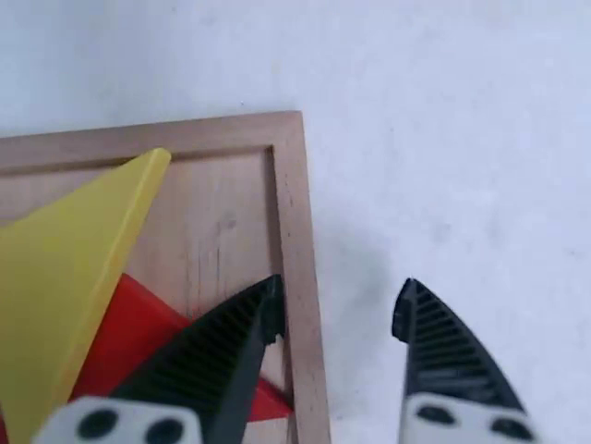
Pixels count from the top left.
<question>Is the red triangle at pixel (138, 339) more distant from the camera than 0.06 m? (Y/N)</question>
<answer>Y.</answer>
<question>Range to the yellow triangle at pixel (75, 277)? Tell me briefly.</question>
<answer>I'd say 0.123 m.</answer>
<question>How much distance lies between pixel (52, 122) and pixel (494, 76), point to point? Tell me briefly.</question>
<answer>About 0.146 m, straight-line.</answer>
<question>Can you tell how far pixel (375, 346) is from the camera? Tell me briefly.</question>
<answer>Depth: 0.138 m.</answer>
